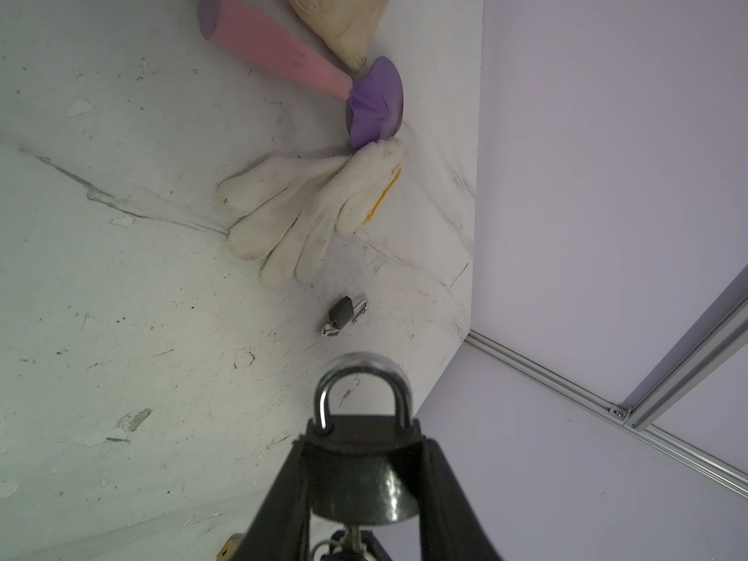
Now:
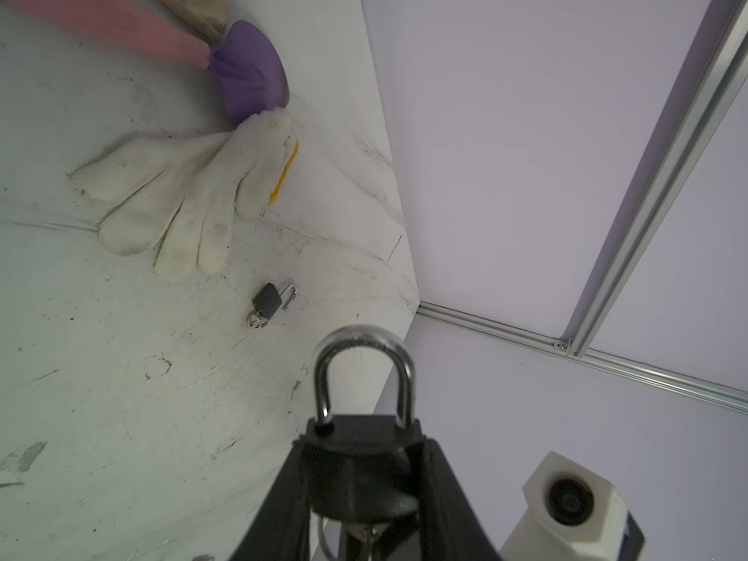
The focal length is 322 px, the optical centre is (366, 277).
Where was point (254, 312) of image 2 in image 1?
[328, 321]
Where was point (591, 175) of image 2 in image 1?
[700, 248]
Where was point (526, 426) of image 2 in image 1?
[564, 488]
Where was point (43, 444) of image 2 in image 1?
[150, 411]
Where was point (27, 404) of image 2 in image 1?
[146, 375]
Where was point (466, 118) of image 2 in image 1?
[566, 164]
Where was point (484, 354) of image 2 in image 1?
[529, 401]
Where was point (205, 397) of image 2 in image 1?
[274, 391]
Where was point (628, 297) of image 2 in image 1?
[714, 385]
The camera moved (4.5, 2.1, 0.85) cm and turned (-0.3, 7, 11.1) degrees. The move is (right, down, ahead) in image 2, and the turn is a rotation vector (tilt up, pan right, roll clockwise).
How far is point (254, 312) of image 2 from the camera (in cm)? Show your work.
Match in image 1: (328, 321)
Lens distortion: small
Without the rotation = (328, 321) rotated by (0.3, -7, -11.1) degrees = (297, 331)
Disparity in x = 297 - 254 = 43 px
Pixels from centre = 297 - 366 = -69 px
Depth = (focal length · move right - pixels from centre · move ahead) / disparity = (322 · 4.5 - (-69) · 0.85) / 43 = (1449 - (-58.65)) / 43 = 1507.65 / 43 = 35.1 cm
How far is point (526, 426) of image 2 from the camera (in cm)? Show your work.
Match in image 1: (564, 488)
Lens distortion: small, but non-square pixels can throw off triangulation
Estimated depth ≈ 72.0 cm
